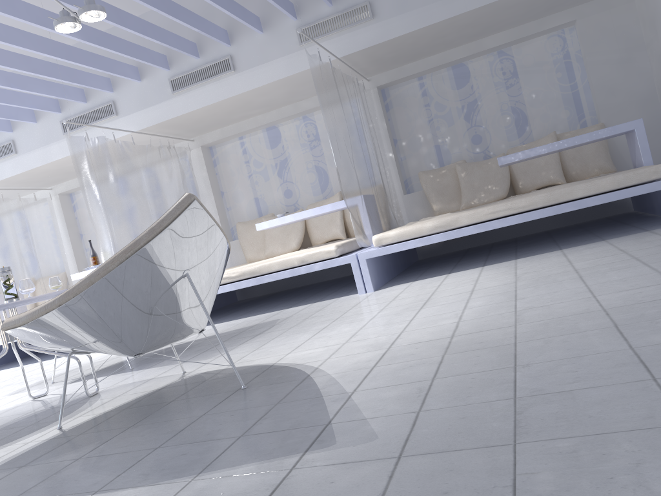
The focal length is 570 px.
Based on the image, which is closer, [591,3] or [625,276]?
[625,276]

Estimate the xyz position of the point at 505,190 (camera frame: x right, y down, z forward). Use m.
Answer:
(1.68, -0.55, 5.47)

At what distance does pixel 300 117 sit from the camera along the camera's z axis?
258 inches

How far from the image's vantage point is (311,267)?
430cm

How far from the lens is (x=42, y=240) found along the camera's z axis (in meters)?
7.16

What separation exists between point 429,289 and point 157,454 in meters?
2.28

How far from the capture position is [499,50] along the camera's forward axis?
583cm

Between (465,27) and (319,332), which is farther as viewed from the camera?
(465,27)

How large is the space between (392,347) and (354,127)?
306 centimetres

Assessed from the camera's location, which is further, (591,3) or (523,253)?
(591,3)

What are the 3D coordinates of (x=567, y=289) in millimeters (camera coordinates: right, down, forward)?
(1011, 177, 2439)

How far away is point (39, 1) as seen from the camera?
4.99 meters

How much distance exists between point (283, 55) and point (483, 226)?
2604mm

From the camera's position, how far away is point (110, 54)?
5862 millimetres

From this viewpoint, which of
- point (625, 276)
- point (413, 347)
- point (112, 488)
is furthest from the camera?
point (625, 276)

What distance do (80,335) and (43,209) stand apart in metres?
5.97

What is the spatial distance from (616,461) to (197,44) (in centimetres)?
546

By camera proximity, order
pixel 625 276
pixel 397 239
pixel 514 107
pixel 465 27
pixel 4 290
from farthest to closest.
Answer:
pixel 514 107 > pixel 465 27 > pixel 397 239 > pixel 4 290 > pixel 625 276

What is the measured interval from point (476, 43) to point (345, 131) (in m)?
1.98

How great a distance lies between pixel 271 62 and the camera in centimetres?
533

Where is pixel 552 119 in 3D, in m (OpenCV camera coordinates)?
(2.22, -1.28, 5.74)

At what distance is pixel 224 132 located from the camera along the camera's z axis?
665 centimetres

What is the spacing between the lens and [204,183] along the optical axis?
6.80 metres
